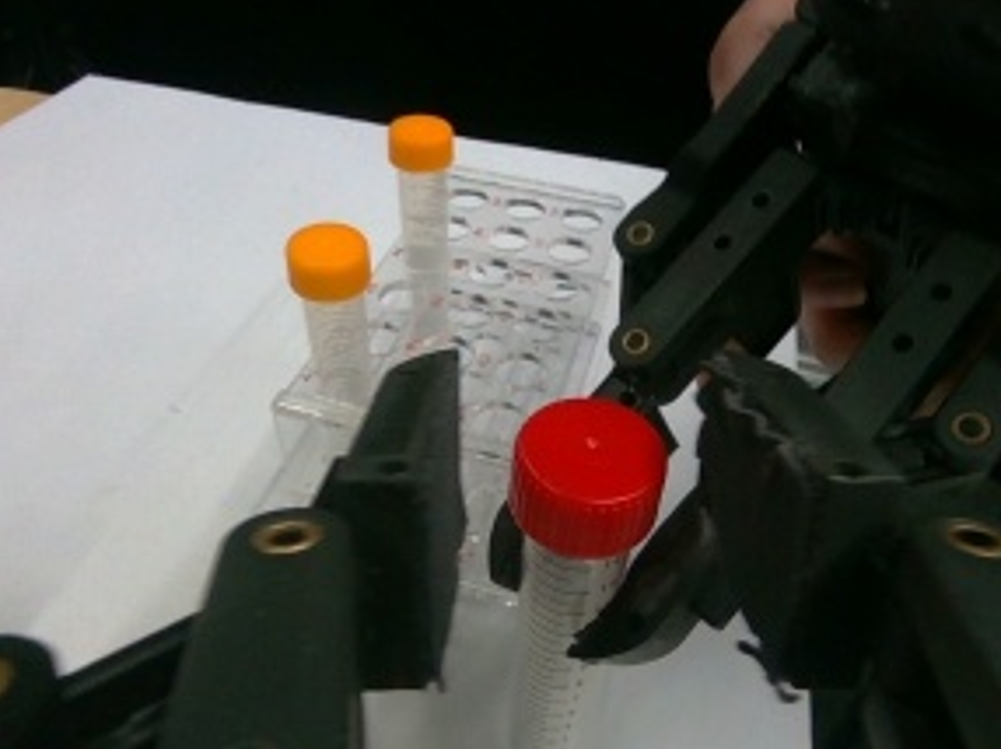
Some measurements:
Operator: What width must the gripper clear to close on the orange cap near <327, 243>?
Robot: 0.8 in
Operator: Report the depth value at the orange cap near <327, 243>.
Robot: 7.6 in
